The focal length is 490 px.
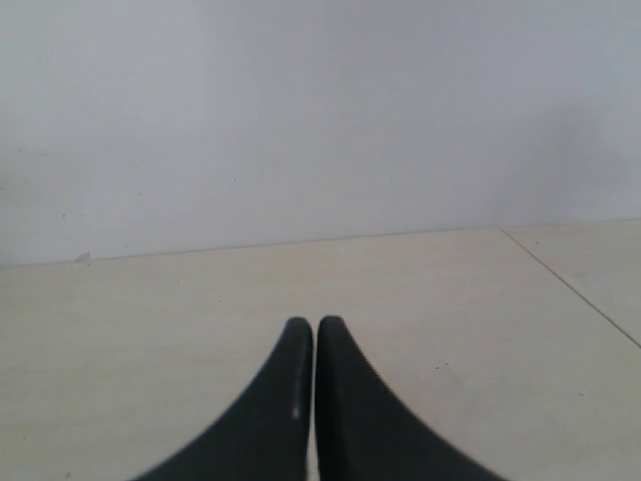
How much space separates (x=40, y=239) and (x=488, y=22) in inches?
24.55

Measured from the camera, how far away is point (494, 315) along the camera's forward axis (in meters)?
0.522

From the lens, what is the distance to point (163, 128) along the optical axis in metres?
0.608

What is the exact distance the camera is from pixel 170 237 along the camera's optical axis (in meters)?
0.673

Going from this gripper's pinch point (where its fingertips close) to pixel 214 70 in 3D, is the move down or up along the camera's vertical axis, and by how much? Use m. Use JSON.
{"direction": "up", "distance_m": 0.207}

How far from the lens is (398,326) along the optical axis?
19.99 inches

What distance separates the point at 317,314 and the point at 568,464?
0.263m

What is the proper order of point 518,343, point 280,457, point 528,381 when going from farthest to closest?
point 518,343 > point 528,381 > point 280,457

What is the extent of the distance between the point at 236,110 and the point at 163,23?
12.3cm

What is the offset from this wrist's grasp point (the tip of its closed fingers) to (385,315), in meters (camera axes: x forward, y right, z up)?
(0.406, 0.071, -0.070)

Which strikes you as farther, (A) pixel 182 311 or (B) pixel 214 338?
(A) pixel 182 311

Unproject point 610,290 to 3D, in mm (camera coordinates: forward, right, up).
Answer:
(562, 328, -80)

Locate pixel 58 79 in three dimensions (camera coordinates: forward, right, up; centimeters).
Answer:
(57.2, -29.9, 16.0)

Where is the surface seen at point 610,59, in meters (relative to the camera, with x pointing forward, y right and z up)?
(0.625, 0.366, 0.201)

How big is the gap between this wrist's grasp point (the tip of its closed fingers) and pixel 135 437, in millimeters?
327

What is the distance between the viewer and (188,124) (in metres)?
0.608

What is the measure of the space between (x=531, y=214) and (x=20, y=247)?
27.63 inches

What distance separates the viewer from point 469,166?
674 mm

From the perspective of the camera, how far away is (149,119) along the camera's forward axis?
60.1 centimetres

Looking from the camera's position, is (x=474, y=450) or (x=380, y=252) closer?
(x=474, y=450)

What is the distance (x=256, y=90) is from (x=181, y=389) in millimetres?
348

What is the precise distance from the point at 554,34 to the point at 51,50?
1.927 ft

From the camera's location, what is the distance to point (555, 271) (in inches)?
23.87

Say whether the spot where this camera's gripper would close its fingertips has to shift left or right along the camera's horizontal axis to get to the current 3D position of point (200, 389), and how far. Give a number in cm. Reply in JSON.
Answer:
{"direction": "left", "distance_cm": 10.2}

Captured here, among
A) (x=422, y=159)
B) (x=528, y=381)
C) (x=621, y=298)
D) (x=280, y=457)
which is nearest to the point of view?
(x=280, y=457)

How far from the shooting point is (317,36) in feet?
1.888

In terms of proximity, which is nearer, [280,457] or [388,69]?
[280,457]
